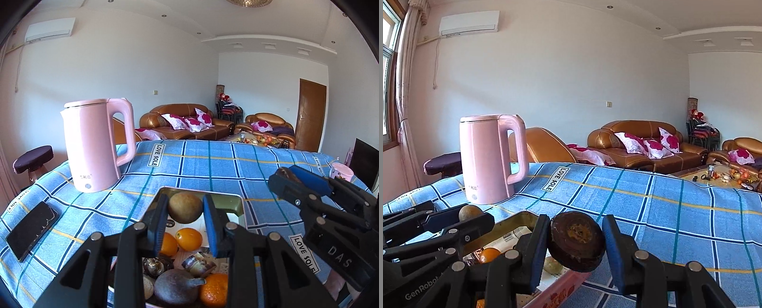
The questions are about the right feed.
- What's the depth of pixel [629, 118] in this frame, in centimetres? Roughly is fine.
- around 299 centimetres
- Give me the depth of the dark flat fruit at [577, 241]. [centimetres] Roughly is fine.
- around 10 centimetres
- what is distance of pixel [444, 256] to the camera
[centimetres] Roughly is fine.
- around 7 centimetres
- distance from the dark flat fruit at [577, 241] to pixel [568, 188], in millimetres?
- around 338 millimetres
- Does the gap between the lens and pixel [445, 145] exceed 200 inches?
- no
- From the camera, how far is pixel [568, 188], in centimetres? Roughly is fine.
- around 43 centimetres
